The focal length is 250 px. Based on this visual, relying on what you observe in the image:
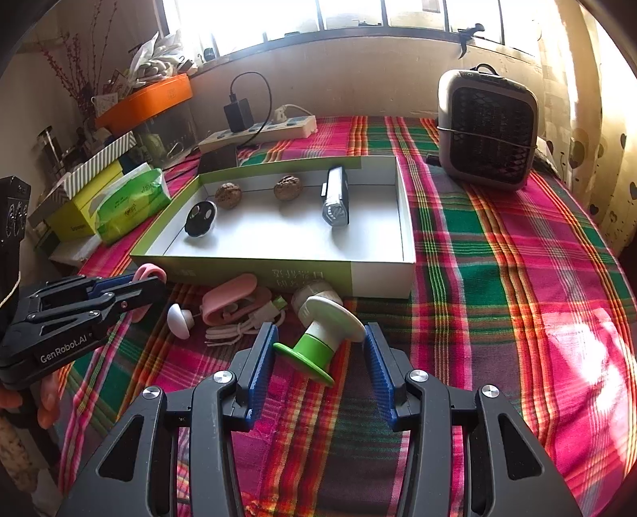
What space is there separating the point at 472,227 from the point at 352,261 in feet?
0.452

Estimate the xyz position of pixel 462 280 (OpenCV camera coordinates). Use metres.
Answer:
(0.103, 0.015, 0.156)

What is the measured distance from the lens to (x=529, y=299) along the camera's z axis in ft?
0.438

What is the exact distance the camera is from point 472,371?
11.3cm

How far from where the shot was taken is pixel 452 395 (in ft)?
0.223

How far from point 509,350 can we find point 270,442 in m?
0.153

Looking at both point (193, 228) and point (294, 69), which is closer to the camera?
point (193, 228)

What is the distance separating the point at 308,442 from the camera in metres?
0.104

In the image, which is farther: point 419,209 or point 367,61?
point 367,61

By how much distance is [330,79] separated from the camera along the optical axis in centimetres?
45.5

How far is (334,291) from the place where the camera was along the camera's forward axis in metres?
0.147

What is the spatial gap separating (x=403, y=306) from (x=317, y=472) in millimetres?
113

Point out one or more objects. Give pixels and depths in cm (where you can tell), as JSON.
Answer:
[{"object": "white cable", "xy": [243, 325]}, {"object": "pink case", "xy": [231, 297], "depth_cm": 15.0}]

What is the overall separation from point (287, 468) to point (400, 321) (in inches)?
4.35

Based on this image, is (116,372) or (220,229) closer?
(116,372)

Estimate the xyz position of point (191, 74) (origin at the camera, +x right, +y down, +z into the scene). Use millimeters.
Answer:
(-337, -497, 459)

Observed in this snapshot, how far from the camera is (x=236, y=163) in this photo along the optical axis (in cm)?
35.1

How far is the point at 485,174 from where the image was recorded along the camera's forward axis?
218 mm
